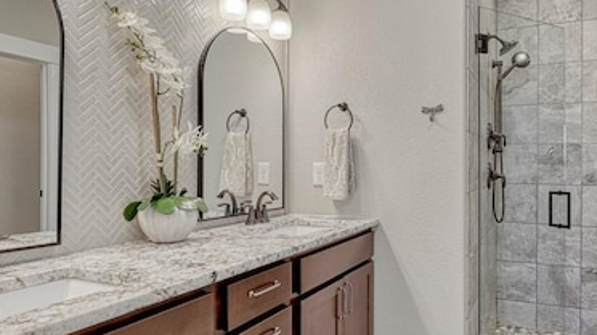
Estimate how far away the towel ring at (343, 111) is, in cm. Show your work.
Opposite edges: (323, 117), (354, 117)
Physical span ≈ 16.8 cm
Span in pixels = 354 - 323 = 31 px
Focal length ≈ 450 px
Depth = focal length · physical span / span in pixels = 450 · 16.8 / 31 = 243.9 cm
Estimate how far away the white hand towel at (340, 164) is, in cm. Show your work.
Opposite edges: (340, 127), (337, 201)
Physical span ≈ 39.5 cm
Span in pixels = √((340 - 337)² + (201 - 127)²) = 74 px
Depth = focal length · physical span / span in pixels = 450 · 39.5 / 74 = 240.2 cm
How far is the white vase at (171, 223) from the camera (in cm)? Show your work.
Opposite edges: (137, 221), (198, 222)
Physical span ≈ 22.3 cm
Span in pixels = √((198 - 137)² + (222 - 221)²) = 61 px
Depth = focal length · physical span / span in pixels = 450 · 22.3 / 61 = 164.5 cm
